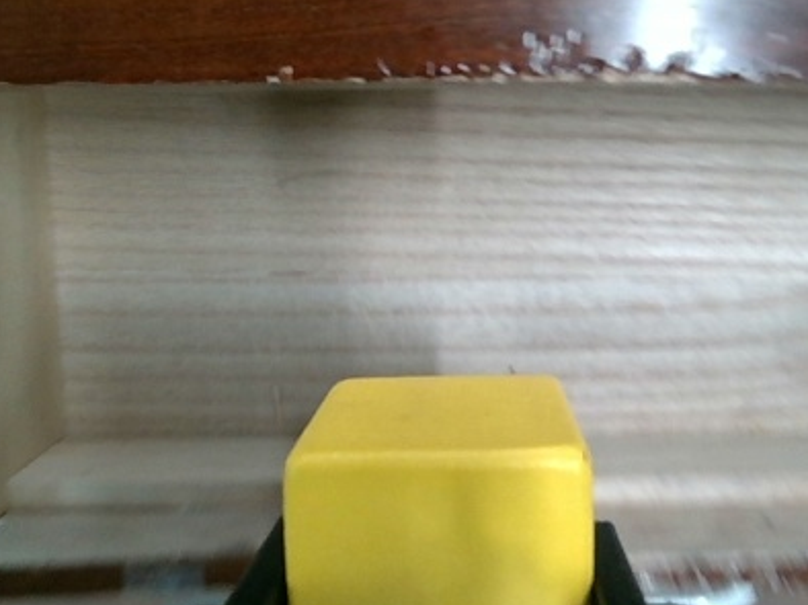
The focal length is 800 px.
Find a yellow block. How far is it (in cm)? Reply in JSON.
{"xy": [439, 491], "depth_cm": 12.8}
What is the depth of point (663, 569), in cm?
21.0
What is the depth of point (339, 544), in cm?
12.8
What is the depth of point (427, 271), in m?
0.263
